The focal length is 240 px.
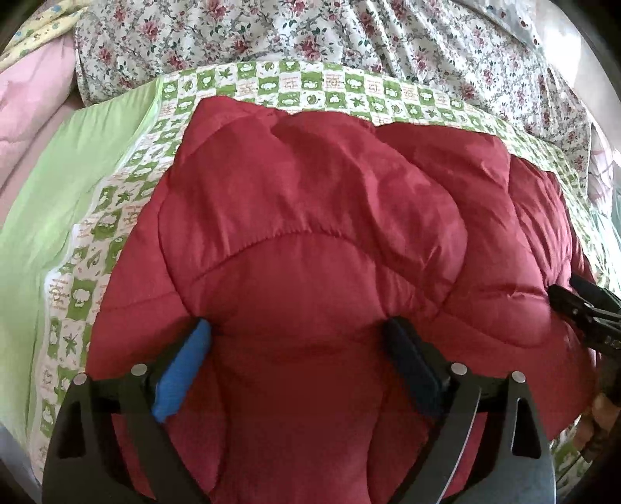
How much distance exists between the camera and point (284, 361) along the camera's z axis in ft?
0.318

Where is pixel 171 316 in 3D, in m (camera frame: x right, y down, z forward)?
(-0.061, 0.030, 0.100)

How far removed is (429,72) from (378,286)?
20.91 inches

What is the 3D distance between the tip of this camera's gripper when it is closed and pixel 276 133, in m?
0.113

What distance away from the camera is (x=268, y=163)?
0.122 m

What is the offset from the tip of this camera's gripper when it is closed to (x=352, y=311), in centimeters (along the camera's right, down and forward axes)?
(2.4, -1.0, -3.0)

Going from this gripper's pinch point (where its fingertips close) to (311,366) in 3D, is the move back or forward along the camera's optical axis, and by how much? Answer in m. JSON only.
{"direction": "back", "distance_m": 0.035}

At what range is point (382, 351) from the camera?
0.099m

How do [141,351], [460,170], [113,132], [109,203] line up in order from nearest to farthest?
[141,351], [460,170], [109,203], [113,132]

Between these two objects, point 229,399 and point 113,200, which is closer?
point 229,399

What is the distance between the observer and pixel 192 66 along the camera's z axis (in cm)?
33.9

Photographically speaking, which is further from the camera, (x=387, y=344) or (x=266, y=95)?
(x=266, y=95)

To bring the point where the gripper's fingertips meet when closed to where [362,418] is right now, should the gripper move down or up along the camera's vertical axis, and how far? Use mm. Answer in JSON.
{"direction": "down", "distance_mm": 36}

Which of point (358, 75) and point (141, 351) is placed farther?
point (358, 75)

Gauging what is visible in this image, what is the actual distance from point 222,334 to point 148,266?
52 mm

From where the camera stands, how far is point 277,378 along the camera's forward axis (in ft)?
0.305

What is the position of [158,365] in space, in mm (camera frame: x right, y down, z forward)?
(-50, 39, 67)

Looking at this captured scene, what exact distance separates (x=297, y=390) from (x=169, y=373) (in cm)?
5.2

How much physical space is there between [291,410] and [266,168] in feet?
0.383

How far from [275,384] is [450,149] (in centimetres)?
18.9

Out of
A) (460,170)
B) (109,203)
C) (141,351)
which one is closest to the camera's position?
(141,351)

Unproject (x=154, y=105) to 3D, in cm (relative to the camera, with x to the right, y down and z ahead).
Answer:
(-28.0, -28.7, 33.5)

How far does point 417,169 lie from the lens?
137 millimetres

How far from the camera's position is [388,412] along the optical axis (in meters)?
0.084

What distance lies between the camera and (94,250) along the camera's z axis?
19.0cm

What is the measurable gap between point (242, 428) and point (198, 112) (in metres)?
0.197

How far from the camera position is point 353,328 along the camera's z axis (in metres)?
0.101
